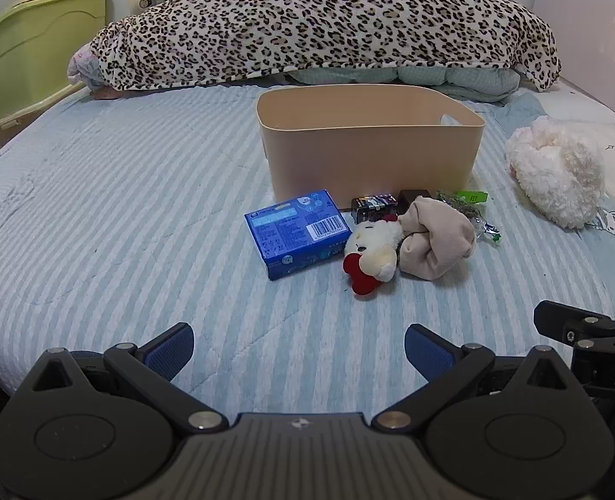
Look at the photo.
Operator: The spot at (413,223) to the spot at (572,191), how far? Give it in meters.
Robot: Roughly 0.294 m in a straight line.
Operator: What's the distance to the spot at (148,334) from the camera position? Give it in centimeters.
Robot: 27.4 cm or so.
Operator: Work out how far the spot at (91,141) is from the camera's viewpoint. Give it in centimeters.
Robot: 58.9 cm.
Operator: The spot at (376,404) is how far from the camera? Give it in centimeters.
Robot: It's 23.3 cm away.
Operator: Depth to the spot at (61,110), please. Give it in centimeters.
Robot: Around 82.1 cm.
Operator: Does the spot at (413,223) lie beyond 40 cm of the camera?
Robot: Nope
